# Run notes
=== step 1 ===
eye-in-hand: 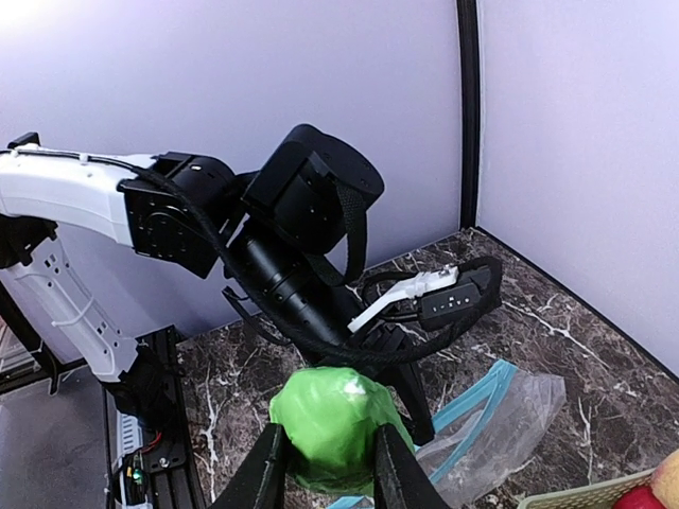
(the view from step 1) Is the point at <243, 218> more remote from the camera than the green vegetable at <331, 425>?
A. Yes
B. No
A. Yes
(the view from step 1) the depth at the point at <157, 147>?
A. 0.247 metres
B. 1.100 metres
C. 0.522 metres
C. 0.522 metres
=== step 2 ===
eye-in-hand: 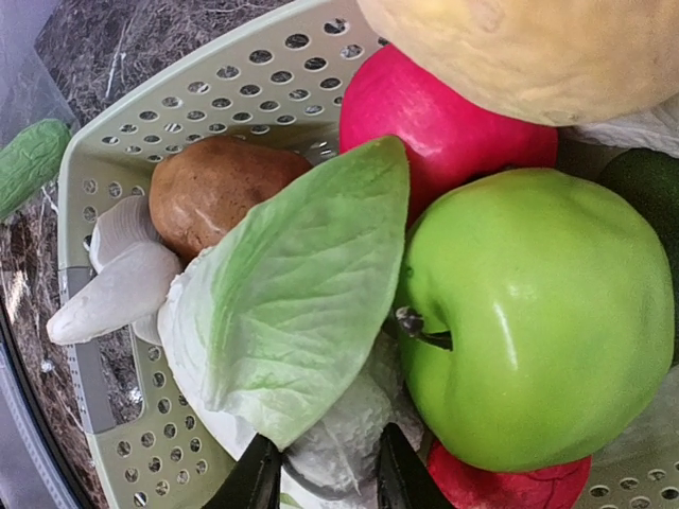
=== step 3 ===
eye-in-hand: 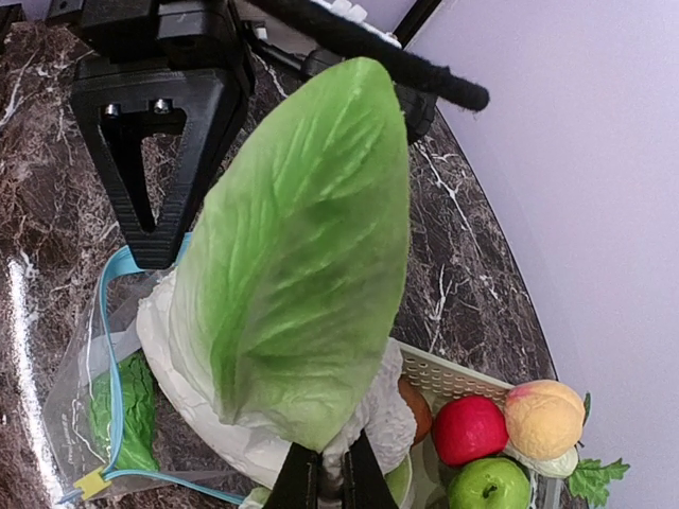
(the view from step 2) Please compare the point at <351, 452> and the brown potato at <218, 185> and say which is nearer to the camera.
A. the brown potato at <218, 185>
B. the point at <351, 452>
B. the point at <351, 452>
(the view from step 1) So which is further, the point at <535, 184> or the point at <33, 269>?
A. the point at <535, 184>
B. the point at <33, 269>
A. the point at <535, 184>
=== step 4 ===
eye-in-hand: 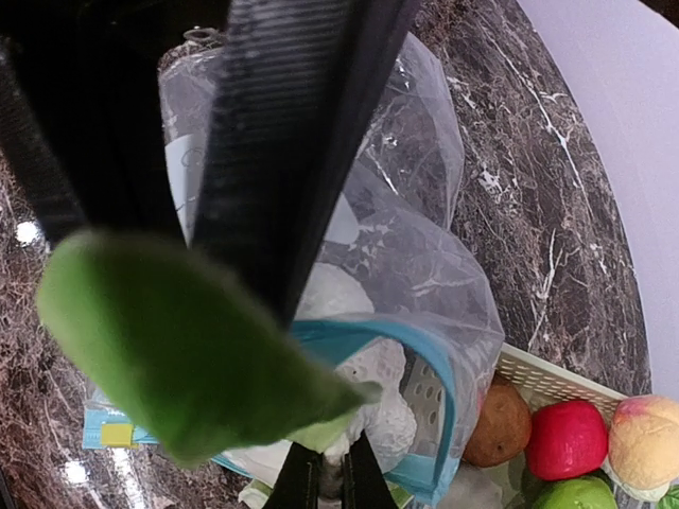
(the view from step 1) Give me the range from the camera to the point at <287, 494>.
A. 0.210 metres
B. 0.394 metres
B. 0.394 metres
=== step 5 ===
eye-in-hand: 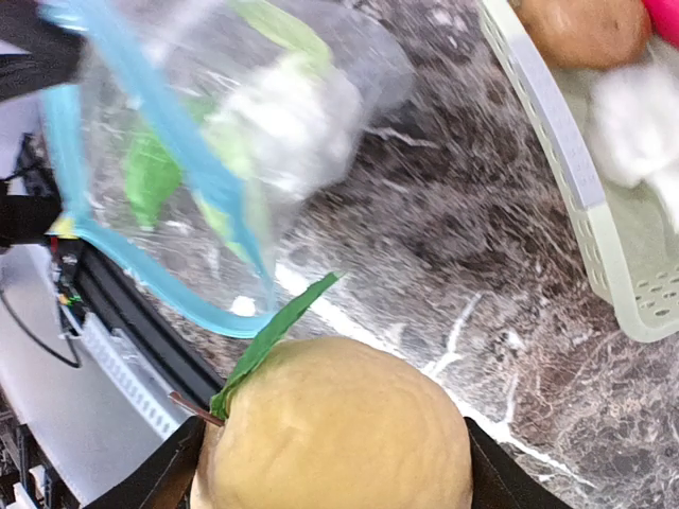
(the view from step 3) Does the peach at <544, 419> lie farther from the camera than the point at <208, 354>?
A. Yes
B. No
A. Yes
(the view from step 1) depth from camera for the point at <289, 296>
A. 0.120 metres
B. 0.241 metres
B. 0.241 metres
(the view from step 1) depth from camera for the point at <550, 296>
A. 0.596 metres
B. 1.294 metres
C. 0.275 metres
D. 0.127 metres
A. 0.596 metres
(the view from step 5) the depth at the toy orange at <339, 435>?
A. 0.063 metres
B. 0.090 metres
A. 0.063 metres
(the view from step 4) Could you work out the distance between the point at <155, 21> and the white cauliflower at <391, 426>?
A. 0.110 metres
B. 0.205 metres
A. 0.110 metres
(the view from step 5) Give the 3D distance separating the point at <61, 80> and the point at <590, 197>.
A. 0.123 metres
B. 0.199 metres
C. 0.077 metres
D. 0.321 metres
B. 0.199 metres
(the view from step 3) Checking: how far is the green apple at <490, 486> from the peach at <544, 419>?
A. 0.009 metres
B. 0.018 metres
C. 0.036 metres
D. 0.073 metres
D. 0.073 metres
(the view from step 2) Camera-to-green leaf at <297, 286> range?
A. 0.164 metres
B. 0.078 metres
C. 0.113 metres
B. 0.078 metres
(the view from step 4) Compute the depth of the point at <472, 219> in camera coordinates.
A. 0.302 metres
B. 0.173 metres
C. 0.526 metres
A. 0.302 metres
